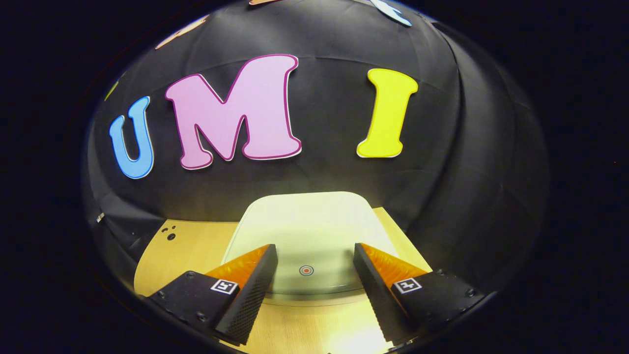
Can you tell if the pale lid @ (307, 231) is more than 3.4 inches away from the camera?
[A] No
[B] Yes
[B]

What depth would a depth sensor at the camera report for pixel (319, 276)?
[A] 11.1 inches
[B] 24.0 inches
[C] 5.2 inches
[D] 51.6 inches
[C]

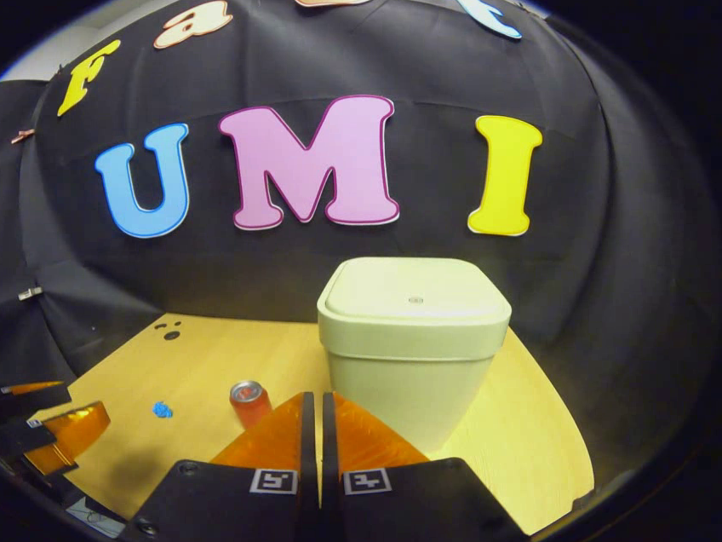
Can you tell if the wooden desktop @ (213, 366) is more than 10 inches away from the camera?
[A] No
[B] Yes
[B]

What depth would a depth sensor at the camera report for the garbage bin @ (414, 349)?
[A] 6.3 inches
[B] 9.3 inches
[C] 13.6 inches
[B]

